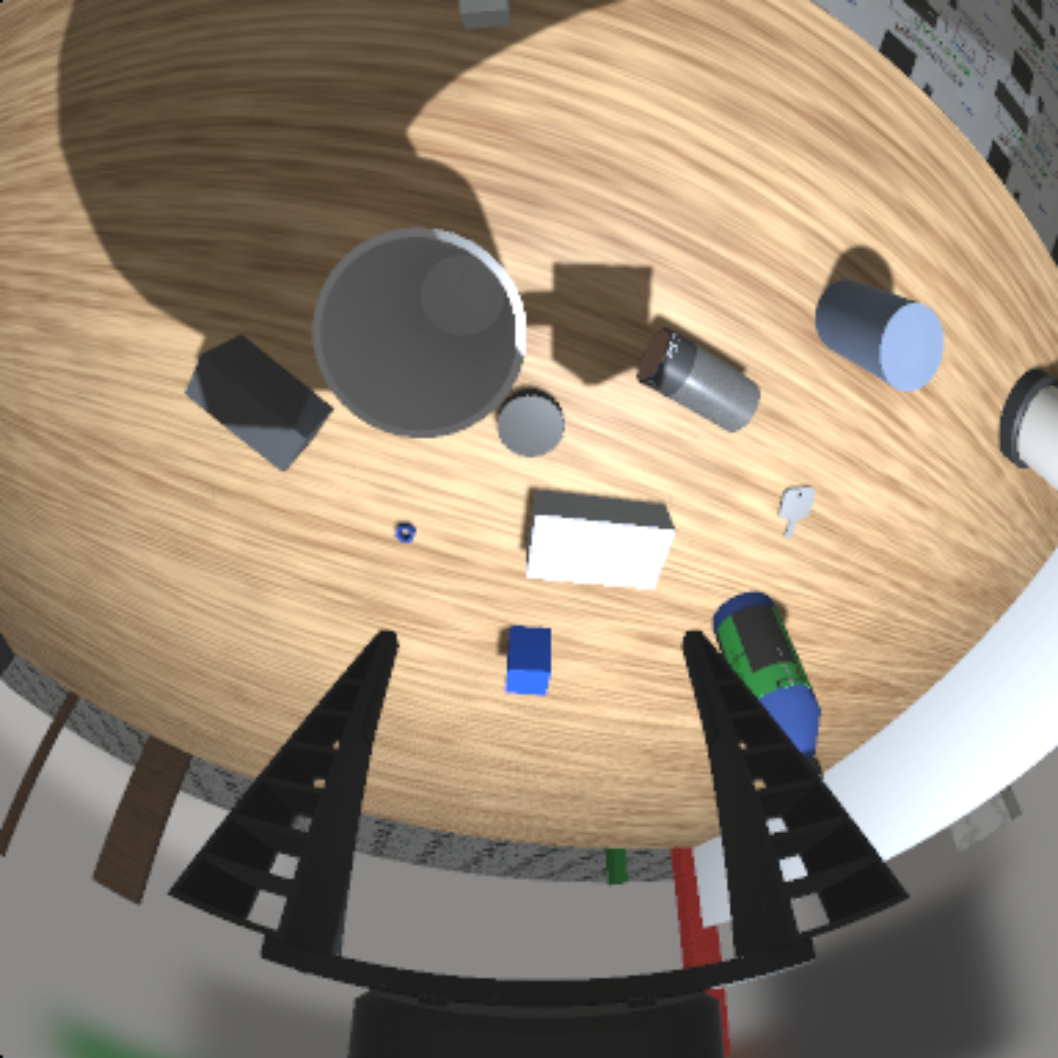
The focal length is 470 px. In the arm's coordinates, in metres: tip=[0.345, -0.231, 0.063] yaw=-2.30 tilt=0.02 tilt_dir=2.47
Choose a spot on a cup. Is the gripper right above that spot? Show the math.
Cup: pixel (420, 332)
Where the gripper would land: (539, 438)
Gap right in the image ≈ -0.059 m
Gap up in the image ≈ 0.066 m
Image right, in the arm's axes = (cos(yaw), sin(yaw)) = (cos(-2.30), sin(-2.30)) = (-0.666, -0.746)
Image up, in the arm's axes = (-sin(yaw), cos(yaw)) = (0.746, -0.666)
Move = gap right × image right + gap up × image up = -0.059 × (-0.666, -0.746) + 0.066 × (0.746, -0.666) = (0.089, 0.000) m
New position = tip + move = (0.345, -0.231) + (0.089, 0.000) = (0.434, -0.231) m
Length of the move = √(0.089² + 0.000²) = 0.089 m
Lined up (within 0.02 m)? 0.089 ≥ 0.02, so no
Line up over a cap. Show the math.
Cap: pixel (530, 422)
Where the gripper would land: (539, 438)
Gap right in the image ≈ -0.006 m
Gap up in the image ≈ 0.010 m
Image right, in the arm's axes = (cos(yaw), sin(yaw)) = (cos(-2.30), sin(-2.30)) = (-0.666, -0.746)
Image up, in the arm's axes = (-sin(yaw), cos(yaw)) = (0.746, -0.666)
Move = gap right × image right + gap up × image up = -0.006 × (-0.666, -0.746) + 0.010 × (0.746, -0.666) = (0.011, -0.002) m
New position = tip + move = (0.345, -0.231) + (0.011, -0.002) = (0.356, -0.233) m
Length of the move = √(0.011² + (-0.002)²) = 0.011 m
Lined up before moving (within 0.02 m)? 0.011 < 0.02, so yes
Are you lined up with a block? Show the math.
Block: pixel (596, 541)
Where the gripper would land: (539, 438)
Gap right in the image ≈ 0.034 m
Gap up in the image ≈ -0.061 m
Image right, in the arm's axes = (cos(yaw), sin(yaw)) = (cos(-2.30), sin(-2.30)) = (-0.666, -0.746)
Image up, in the arm's axes = (-sin(yaw), cos(yaw)) = (0.746, -0.666)
Move = gap right × image right + gap up × image up = 0.034 × (-0.666, -0.746) + (-0.061) × (0.746, -0.666) = (-0.068, 0.015) m
New position = tip + move = (0.345, -0.231) + (-0.068, 0.015) = (0.277, -0.216) m
Length of the move = √((-0.068)² + 0.015²) = 0.070 m
Lined up (within 0.02 m)? 0.070 ≥ 0.02, so no
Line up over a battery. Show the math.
Battery: pixel (698, 381)
Where the gripper would land: (539, 438)
Gap right in the image ≈ 0.080 m
Gap up in the image ≈ 0.043 m
Image right, in the arm's axes = (cos(yaw), sin(yaw)) = (cos(-2.30), sin(-2.30)) = (-0.666, -0.746)
Image up, in the arm's axes = (-sin(yaw), cos(yaw)) = (0.746, -0.666)
Move = gap right × image right + gap up × image up = 0.080 × (-0.666, -0.746) + 0.043 × (0.746, -0.666) = (-0.021, -0.088) m
New position = tip + move = (0.345, -0.231) + (-0.021, -0.088) = (0.324, -0.319) m
Length of the move = √((-0.021)² + (-0.088)²) = 0.090 m
Lined up before moving (within 0.02 m)? 0.090 ≥ 0.02, so no
